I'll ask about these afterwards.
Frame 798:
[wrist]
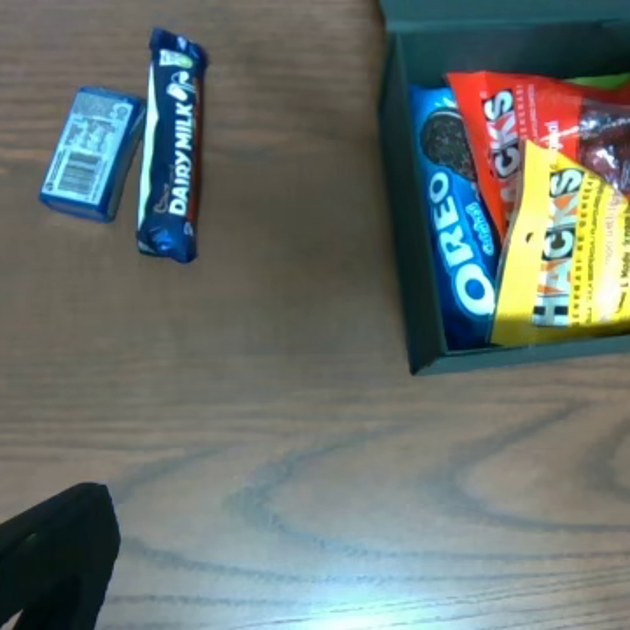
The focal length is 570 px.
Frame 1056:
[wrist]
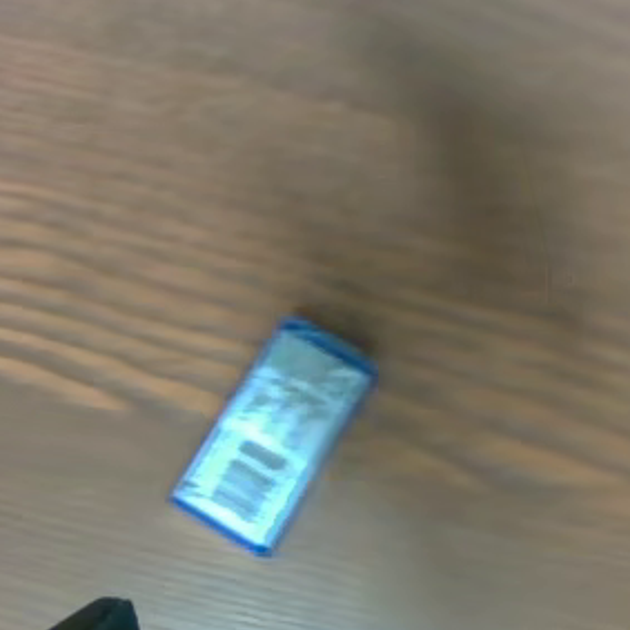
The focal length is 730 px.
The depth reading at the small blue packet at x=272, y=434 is 0.249m.
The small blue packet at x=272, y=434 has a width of 0.039m.
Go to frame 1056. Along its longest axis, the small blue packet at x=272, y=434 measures 0.079m.
